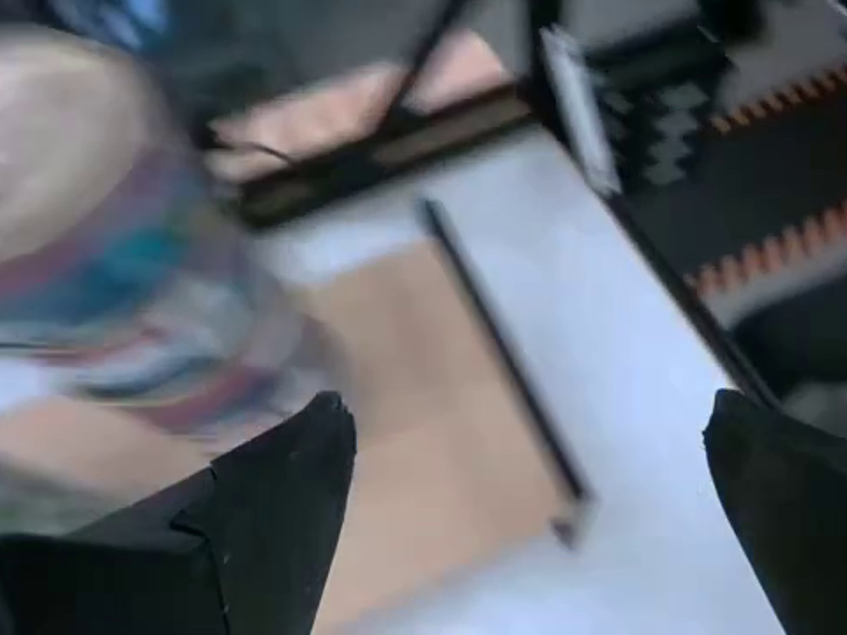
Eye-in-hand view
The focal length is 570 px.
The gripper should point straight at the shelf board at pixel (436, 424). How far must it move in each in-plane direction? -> left 3.2 cm / down 10.2 cm
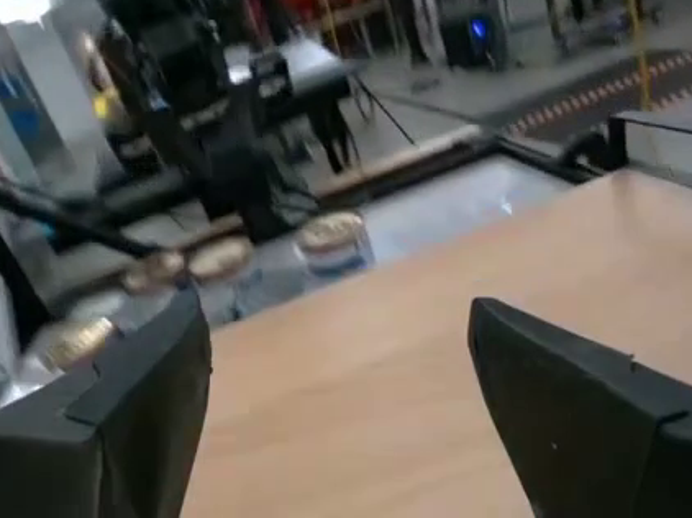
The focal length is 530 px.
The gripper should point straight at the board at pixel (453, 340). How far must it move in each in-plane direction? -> right 5.7 cm / down 6.9 cm
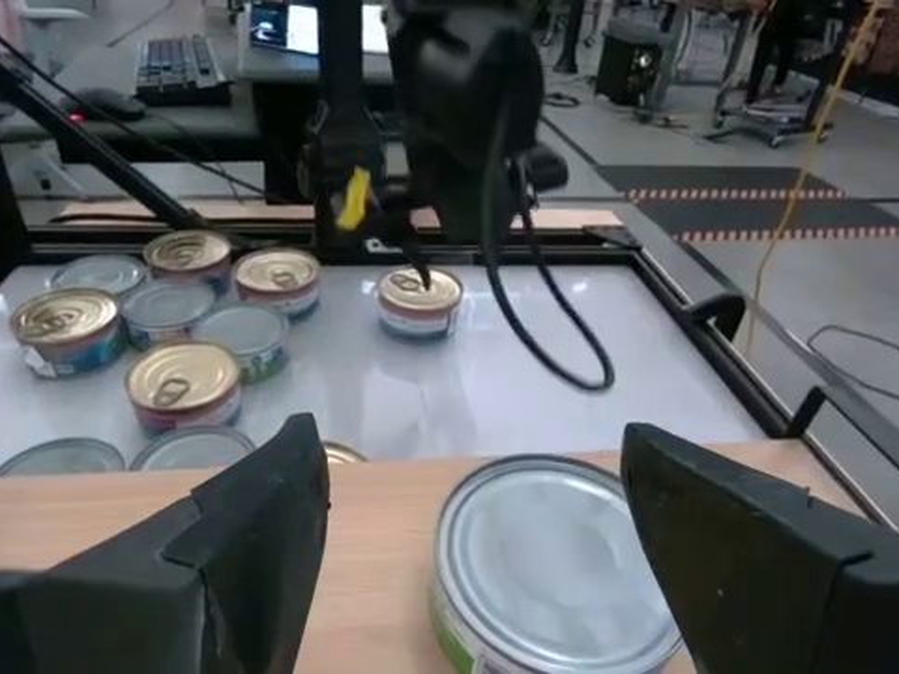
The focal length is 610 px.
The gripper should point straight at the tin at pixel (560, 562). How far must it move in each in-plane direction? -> right 3.2 cm / down 7.5 cm
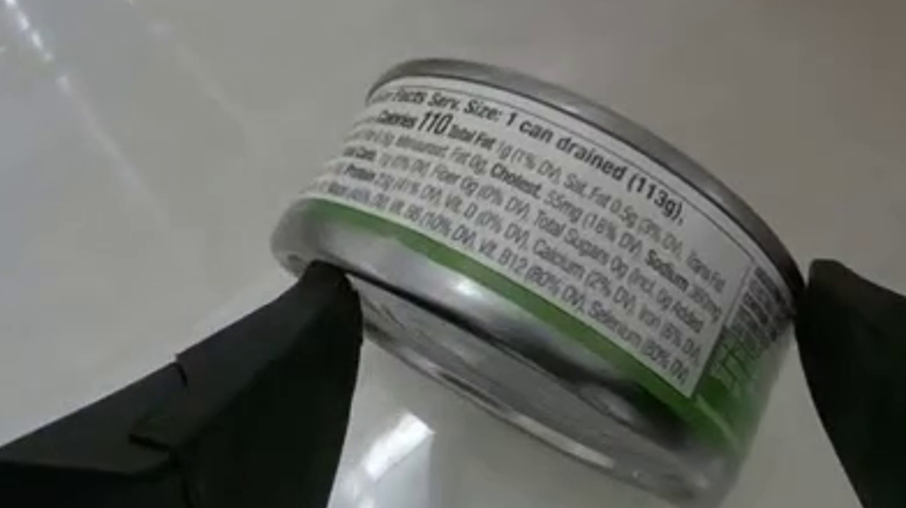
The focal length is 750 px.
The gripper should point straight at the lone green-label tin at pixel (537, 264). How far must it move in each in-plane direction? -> left 0.7 cm / up 1.5 cm
